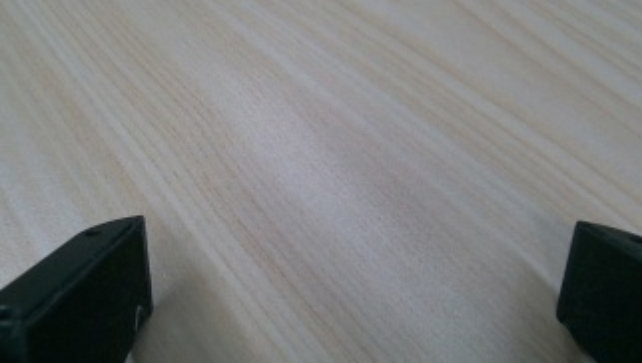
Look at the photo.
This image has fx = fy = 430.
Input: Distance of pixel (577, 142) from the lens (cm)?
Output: 12.2
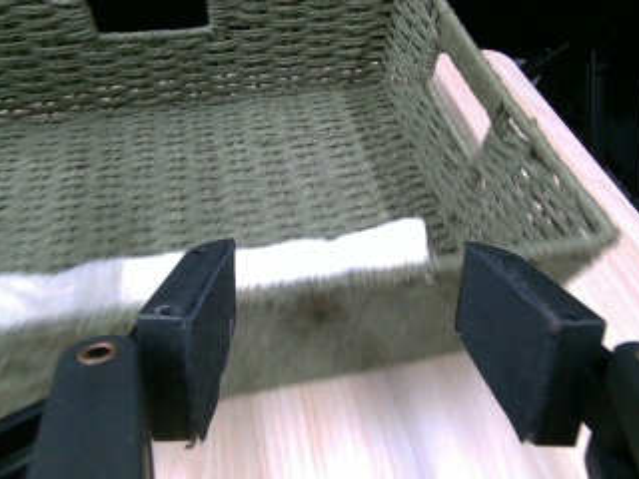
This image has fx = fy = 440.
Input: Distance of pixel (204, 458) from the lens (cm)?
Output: 22.4
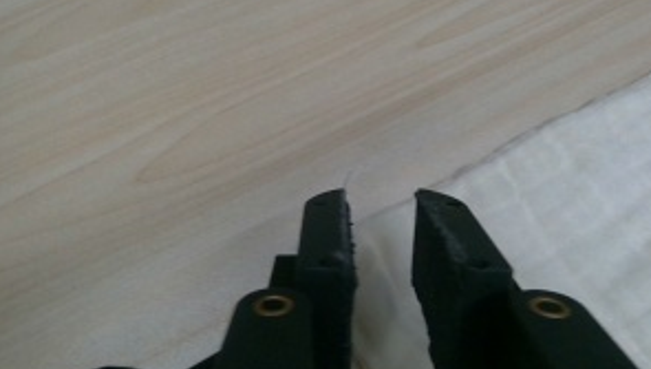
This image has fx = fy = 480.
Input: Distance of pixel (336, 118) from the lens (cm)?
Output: 15.1
